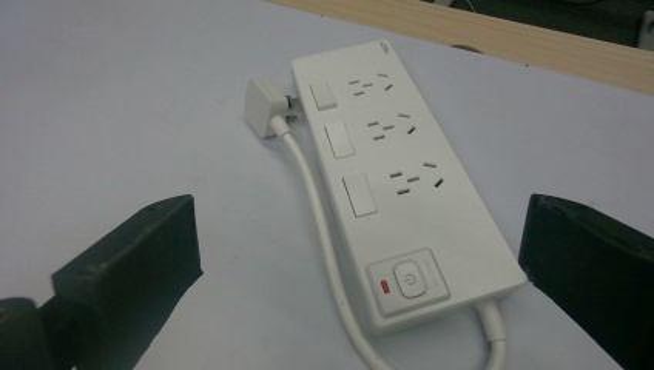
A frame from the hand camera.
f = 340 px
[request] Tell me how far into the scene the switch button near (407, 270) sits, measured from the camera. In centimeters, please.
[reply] 17.9
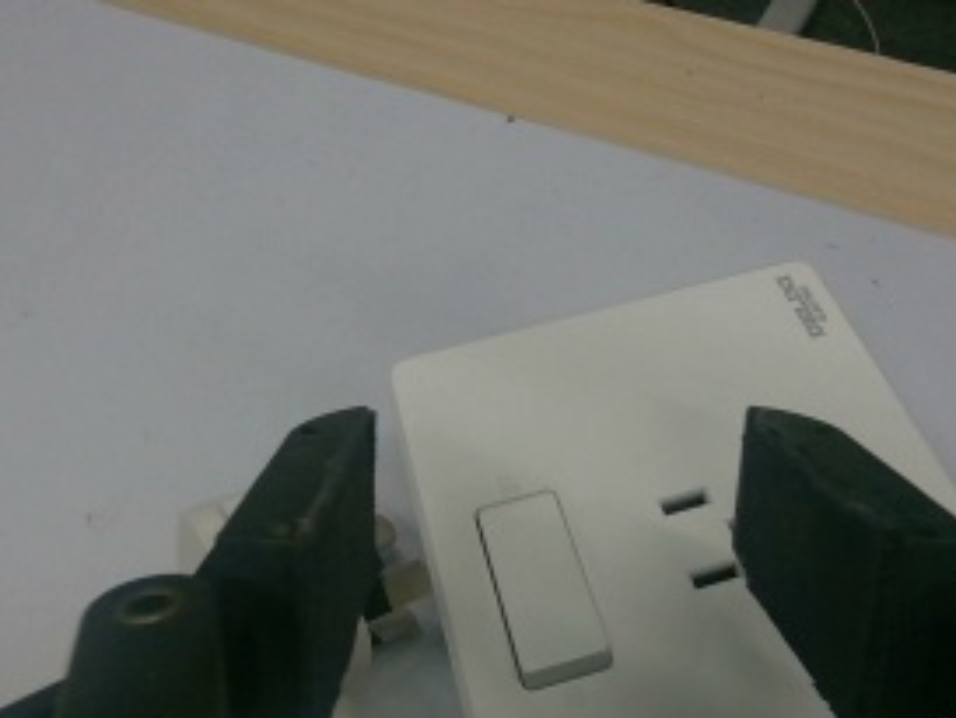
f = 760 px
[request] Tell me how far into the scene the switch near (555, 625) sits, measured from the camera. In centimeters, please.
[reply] 11.3
